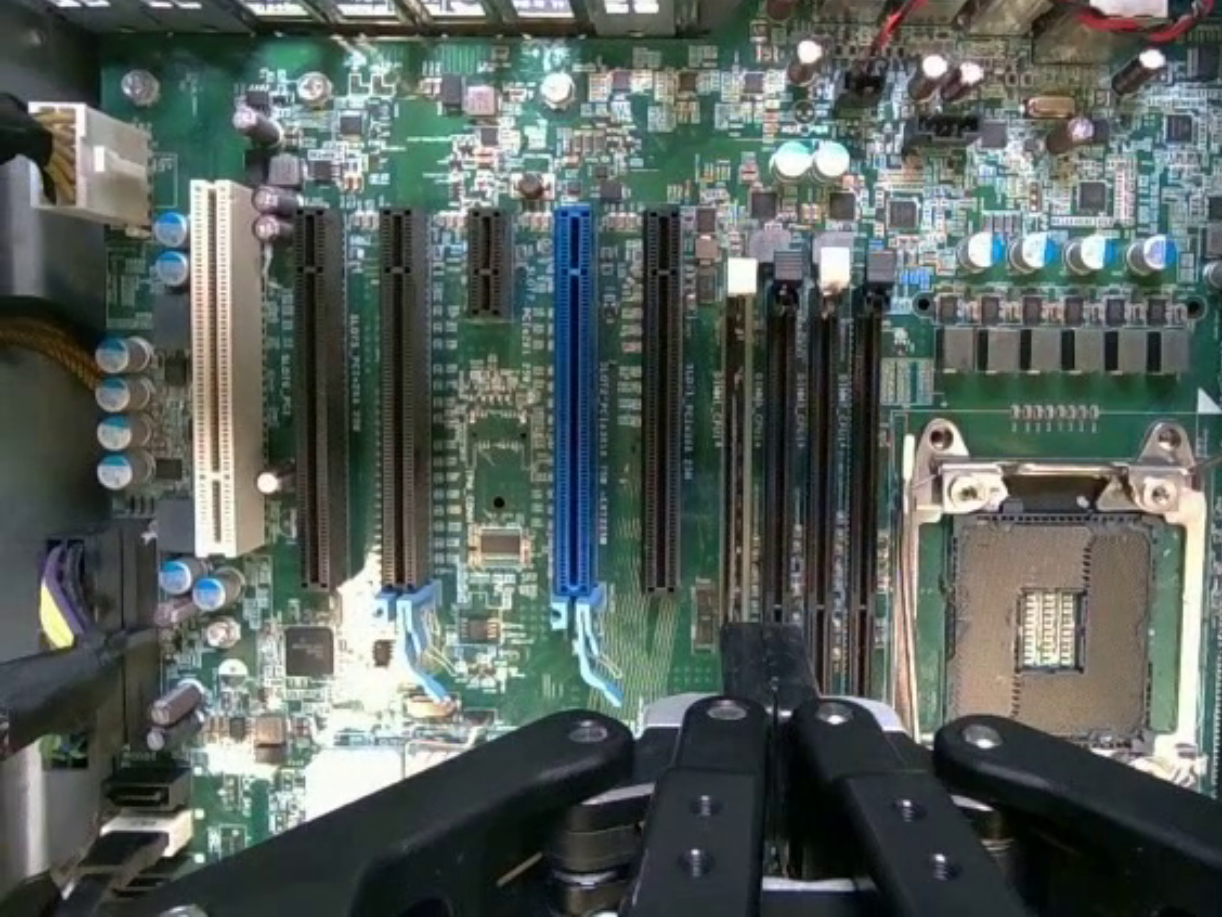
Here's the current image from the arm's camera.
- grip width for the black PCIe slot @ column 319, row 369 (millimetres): 12
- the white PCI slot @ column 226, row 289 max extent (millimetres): 84
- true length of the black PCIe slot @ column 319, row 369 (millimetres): 87
